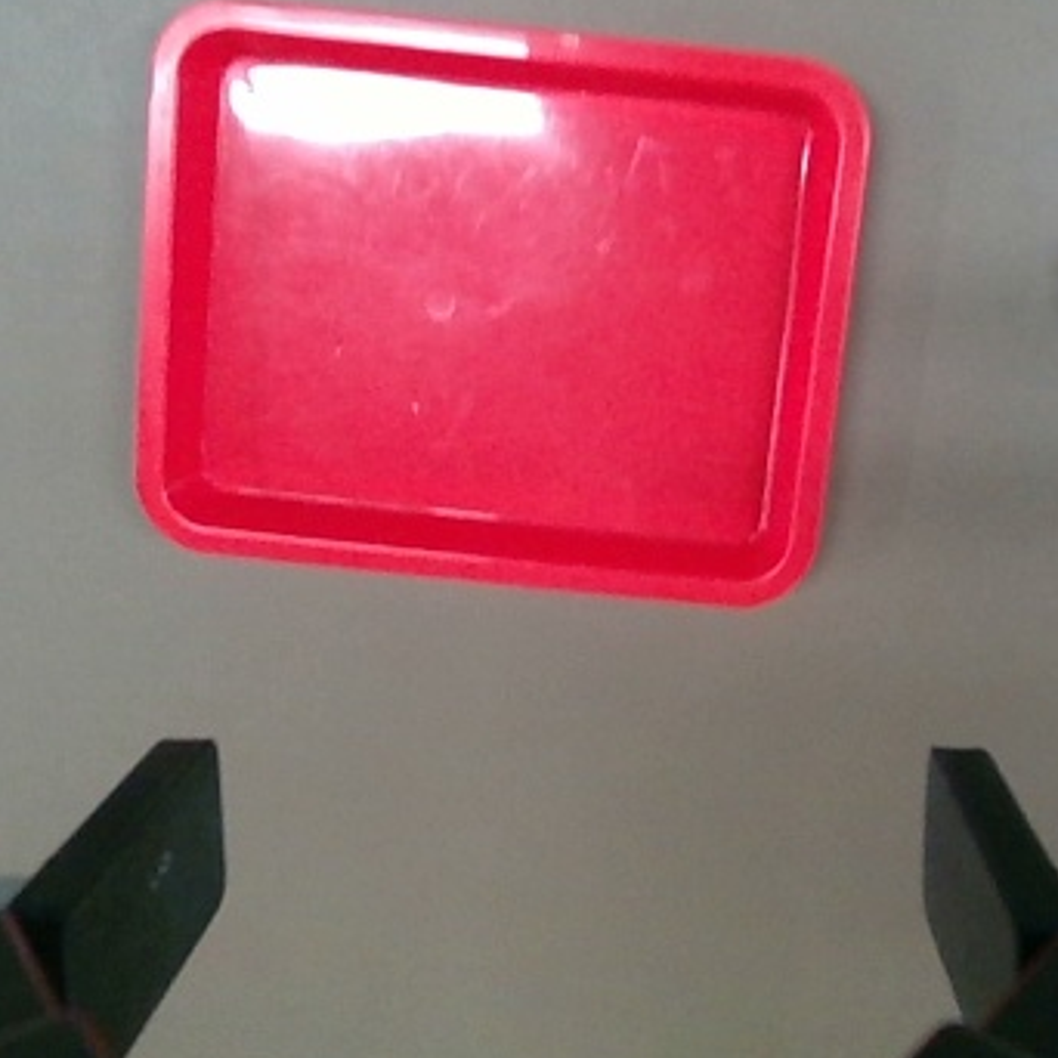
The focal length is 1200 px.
The red tray at (499, 289) has a width of 0.334 meters.
The camera sees the red tray at (499, 289) at a depth of 0.595 meters.
